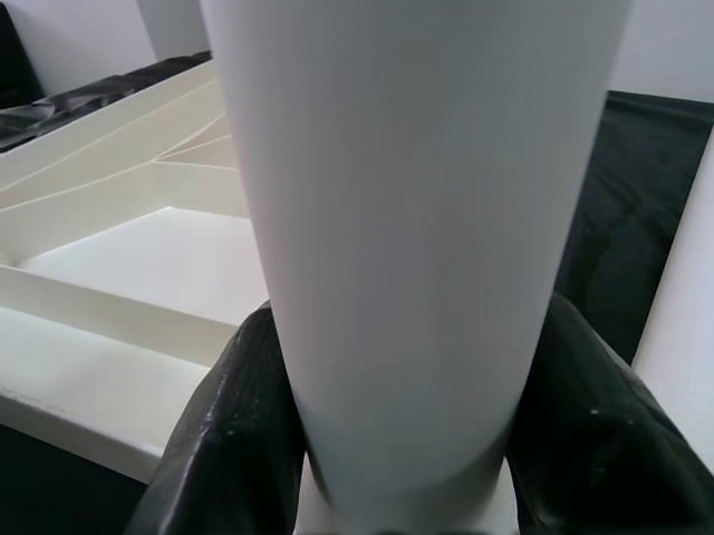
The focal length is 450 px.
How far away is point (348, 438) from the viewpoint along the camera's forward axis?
0.061m

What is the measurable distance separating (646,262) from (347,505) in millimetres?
233

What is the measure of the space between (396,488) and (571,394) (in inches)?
1.09

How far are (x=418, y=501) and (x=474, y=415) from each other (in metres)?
0.018

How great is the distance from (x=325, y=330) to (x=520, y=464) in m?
0.036

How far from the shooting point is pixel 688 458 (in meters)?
0.057

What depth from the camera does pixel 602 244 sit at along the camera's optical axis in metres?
0.255

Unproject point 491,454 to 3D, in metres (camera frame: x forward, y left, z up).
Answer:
(0.065, -0.019, -0.028)

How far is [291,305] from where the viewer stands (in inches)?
2.18

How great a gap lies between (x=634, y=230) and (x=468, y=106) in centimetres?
27.1

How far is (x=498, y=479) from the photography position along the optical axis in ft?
0.237

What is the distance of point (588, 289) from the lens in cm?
21.8

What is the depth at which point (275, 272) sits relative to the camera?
5.6 cm

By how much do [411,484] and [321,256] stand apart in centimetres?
3.6

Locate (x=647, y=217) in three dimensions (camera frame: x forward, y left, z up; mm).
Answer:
(281, -182, 27)

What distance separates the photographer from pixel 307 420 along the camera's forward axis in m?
0.064

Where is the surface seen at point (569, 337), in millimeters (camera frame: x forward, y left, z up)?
(63, -30, -11)

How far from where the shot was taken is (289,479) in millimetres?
63
